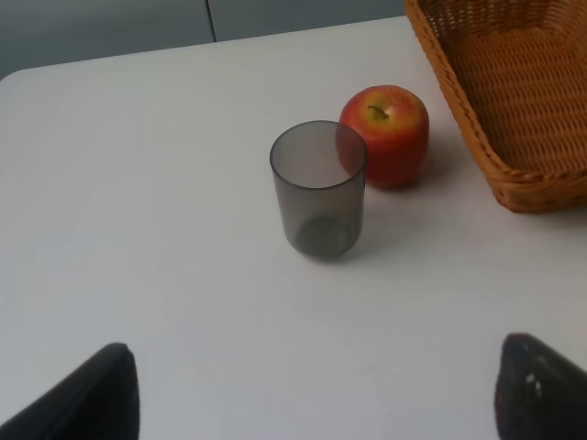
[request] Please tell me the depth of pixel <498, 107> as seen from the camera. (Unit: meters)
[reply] Roughly 0.540 meters from the viewpoint.
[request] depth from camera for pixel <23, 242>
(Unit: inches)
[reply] The depth is 19.2 inches.
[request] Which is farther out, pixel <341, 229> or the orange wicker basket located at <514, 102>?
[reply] The more distant is the orange wicker basket located at <514, 102>.
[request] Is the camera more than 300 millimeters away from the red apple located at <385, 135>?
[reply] yep
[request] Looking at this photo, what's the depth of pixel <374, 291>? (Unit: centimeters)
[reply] Roughly 43.3 centimeters.
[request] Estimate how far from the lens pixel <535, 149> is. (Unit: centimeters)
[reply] About 50.1 centimeters from the camera.
